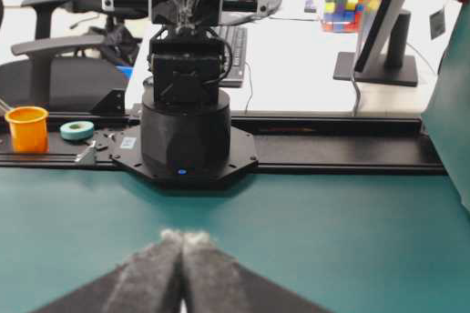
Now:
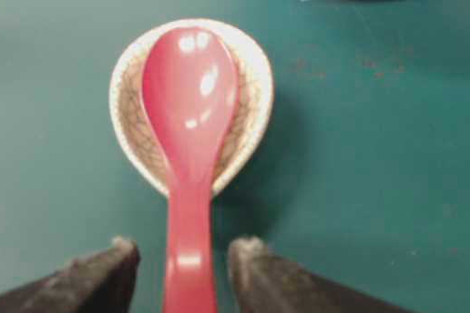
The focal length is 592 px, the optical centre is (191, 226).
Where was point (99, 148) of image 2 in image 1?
out of view
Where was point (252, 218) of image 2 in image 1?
out of view
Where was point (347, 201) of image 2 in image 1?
out of view
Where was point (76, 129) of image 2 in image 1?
out of view
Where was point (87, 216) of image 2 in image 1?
out of view
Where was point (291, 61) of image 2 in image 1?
out of view
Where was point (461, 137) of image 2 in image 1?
out of view
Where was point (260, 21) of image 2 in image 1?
out of view
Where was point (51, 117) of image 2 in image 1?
out of view
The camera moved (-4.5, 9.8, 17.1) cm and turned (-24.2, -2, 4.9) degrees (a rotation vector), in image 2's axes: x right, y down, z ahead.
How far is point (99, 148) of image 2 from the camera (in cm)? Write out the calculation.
Same point in image 1: out of view, so can't triangulate
Depth by eye ≈ 24.6 cm
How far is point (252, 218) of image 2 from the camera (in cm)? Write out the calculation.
Same point in image 1: out of view, so can't triangulate
Depth by eye ≈ 21.9 cm
